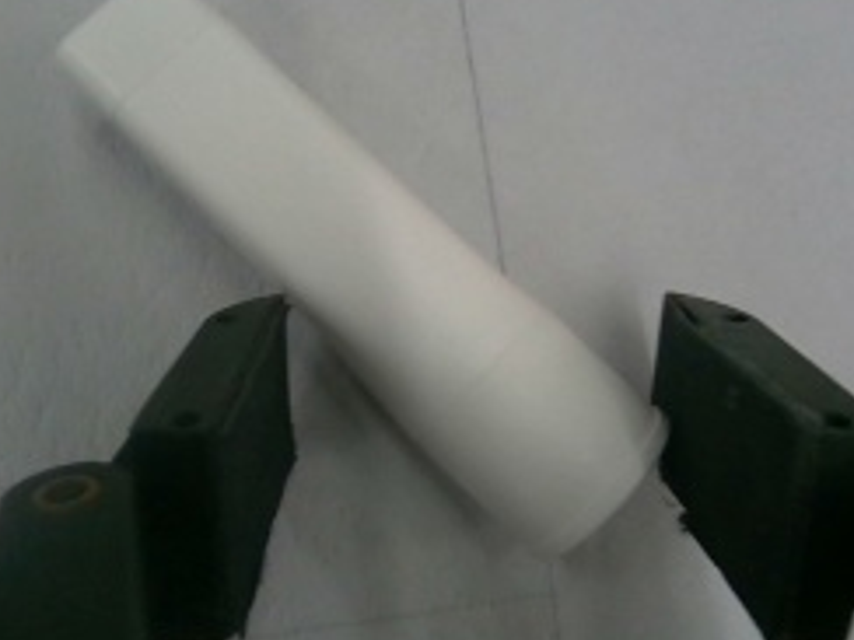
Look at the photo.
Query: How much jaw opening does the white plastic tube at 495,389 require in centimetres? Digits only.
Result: 2
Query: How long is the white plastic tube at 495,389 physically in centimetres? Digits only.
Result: 9
